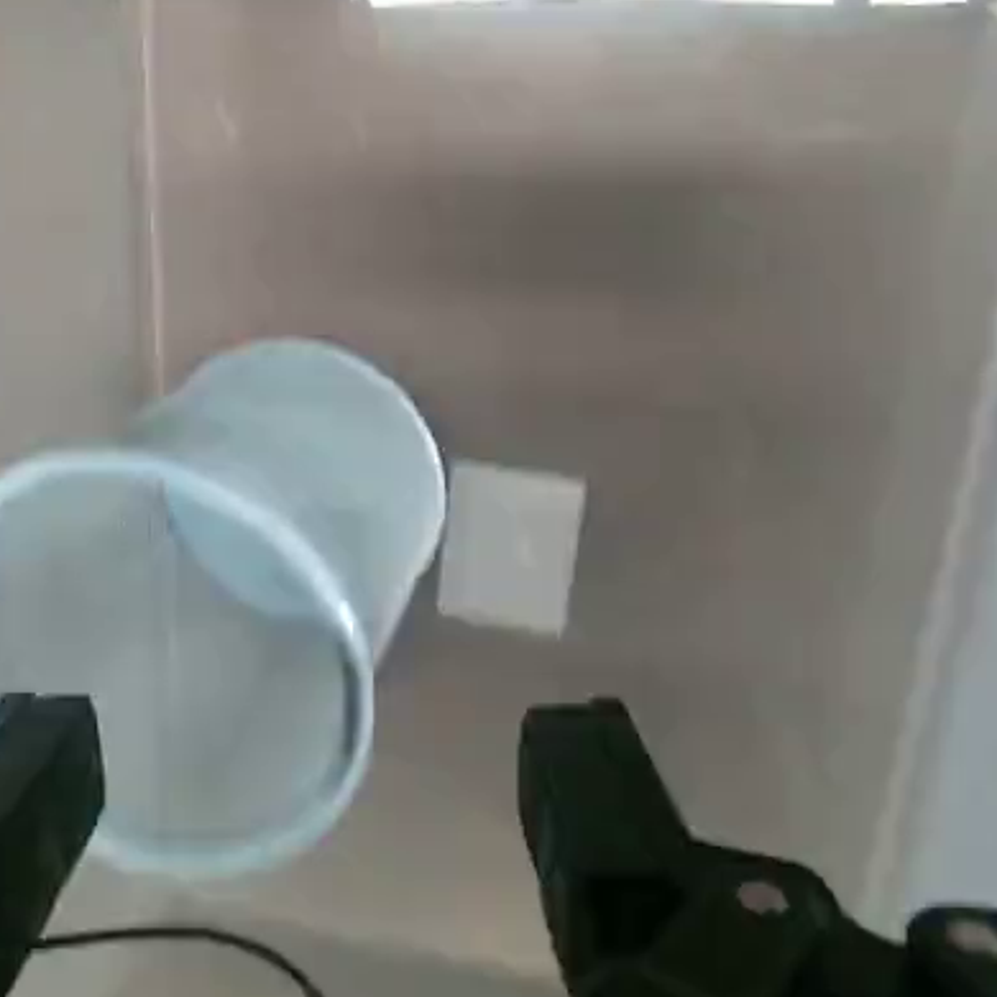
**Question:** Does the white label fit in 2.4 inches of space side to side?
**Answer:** Yes

